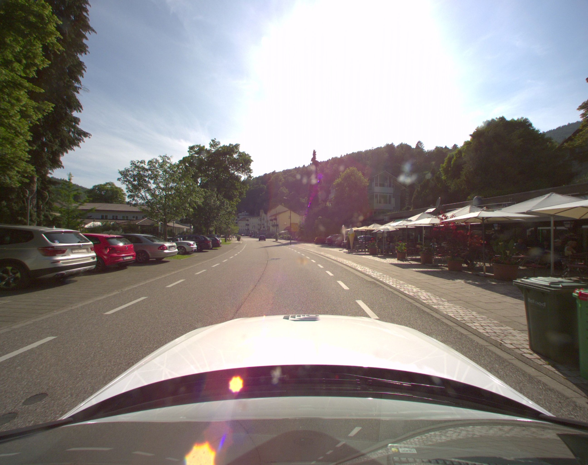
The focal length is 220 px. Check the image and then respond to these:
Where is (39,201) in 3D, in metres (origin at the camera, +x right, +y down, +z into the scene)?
(-21.58, -2.40, 18.33)

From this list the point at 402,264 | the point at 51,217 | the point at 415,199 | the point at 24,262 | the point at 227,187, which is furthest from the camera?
the point at 227,187

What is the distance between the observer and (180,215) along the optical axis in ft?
52.8

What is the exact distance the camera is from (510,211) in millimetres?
8393

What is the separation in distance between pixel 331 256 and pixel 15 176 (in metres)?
17.8

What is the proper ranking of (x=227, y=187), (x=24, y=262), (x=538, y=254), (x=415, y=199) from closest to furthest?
(x=24, y=262) < (x=538, y=254) < (x=415, y=199) < (x=227, y=187)

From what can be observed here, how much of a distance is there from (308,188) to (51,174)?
142ft

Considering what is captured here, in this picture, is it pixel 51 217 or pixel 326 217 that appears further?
pixel 326 217

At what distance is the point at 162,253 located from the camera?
11.2 m

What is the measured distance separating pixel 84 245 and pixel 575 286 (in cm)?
1076

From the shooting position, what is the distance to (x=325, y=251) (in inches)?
749

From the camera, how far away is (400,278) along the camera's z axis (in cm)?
736

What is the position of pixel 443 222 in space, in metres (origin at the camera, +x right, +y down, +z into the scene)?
(6.02, -0.36, 9.11)

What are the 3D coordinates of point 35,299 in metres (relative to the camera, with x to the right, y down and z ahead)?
(-6.03, 1.55, 5.04)

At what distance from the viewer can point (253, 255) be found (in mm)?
16223

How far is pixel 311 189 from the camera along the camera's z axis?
5388 cm

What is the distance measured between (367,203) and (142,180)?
33228 millimetres

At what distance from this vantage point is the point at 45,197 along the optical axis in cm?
1866

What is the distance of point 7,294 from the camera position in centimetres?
536

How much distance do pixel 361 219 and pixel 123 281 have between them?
105 feet

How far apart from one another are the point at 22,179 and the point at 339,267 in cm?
1727

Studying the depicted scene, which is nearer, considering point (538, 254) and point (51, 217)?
point (538, 254)

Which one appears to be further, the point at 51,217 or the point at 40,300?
the point at 51,217
